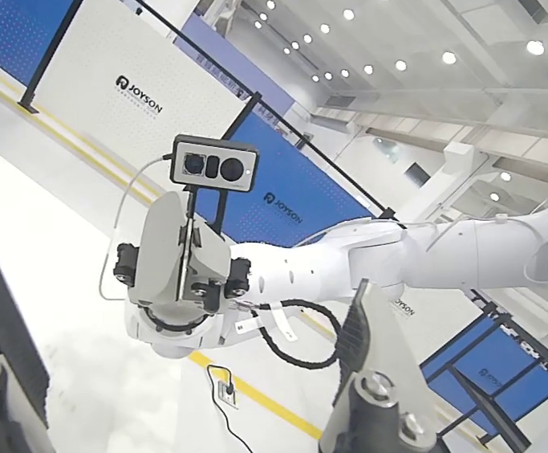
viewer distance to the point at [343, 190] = 356 centimeters
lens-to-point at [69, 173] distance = 260 centimeters
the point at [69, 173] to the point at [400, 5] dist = 557 centimeters
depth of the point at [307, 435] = 209 centimeters
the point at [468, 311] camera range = 431 centimeters
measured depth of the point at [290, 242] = 364 centimeters
